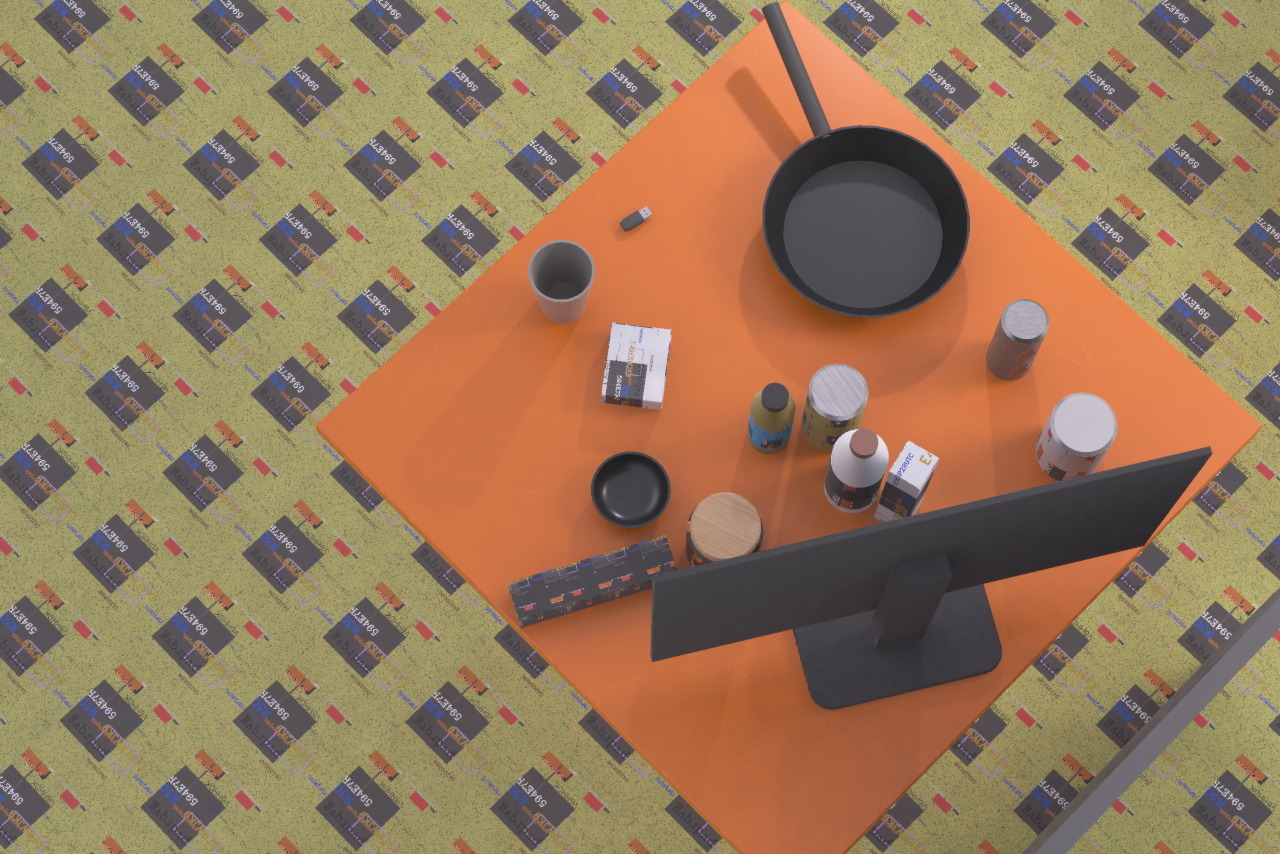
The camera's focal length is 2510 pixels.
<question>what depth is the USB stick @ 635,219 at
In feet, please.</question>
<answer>9.6ft</answer>
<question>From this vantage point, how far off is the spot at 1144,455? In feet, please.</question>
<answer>9.4ft</answer>
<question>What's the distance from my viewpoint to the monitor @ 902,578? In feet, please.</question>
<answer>8.3ft</answer>
